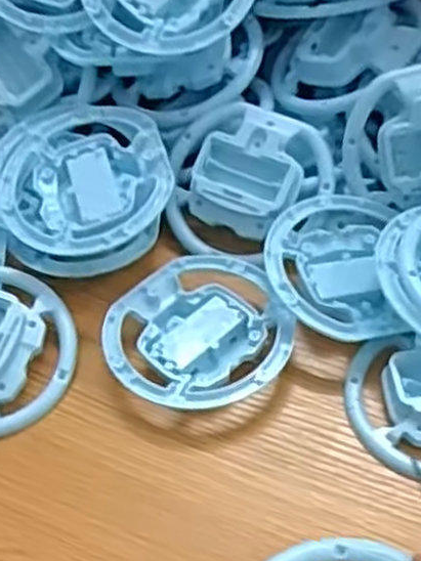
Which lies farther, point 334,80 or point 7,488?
point 334,80

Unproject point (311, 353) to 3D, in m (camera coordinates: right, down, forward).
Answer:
(0.060, 0.044, 0.463)

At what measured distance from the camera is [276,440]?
0.412 metres

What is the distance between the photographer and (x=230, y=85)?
51.8cm

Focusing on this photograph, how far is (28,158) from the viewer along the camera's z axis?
49.0cm

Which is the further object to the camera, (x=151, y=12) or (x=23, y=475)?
(x=151, y=12)

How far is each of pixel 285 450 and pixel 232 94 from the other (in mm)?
232

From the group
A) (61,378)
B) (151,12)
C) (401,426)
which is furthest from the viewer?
(151,12)

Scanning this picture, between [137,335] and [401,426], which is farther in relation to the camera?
[137,335]

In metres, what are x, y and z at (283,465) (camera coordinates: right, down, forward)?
(0.038, 0.097, 0.402)

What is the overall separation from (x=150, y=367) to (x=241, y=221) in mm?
112

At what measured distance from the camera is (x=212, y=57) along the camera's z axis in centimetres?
52.4

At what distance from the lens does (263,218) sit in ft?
1.570

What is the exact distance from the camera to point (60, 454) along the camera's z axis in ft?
1.371

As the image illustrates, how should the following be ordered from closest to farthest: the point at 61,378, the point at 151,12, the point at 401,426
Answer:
the point at 401,426, the point at 61,378, the point at 151,12

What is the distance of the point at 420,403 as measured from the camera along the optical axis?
0.398 m

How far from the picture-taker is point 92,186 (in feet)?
1.577

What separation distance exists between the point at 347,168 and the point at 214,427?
0.182 metres

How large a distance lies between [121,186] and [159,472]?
0.173 meters

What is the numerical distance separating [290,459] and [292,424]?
0.070 ft

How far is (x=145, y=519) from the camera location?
38.5cm

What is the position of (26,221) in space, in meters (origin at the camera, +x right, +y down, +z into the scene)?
(-0.107, -0.032, 0.469)

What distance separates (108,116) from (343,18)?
0.530 feet
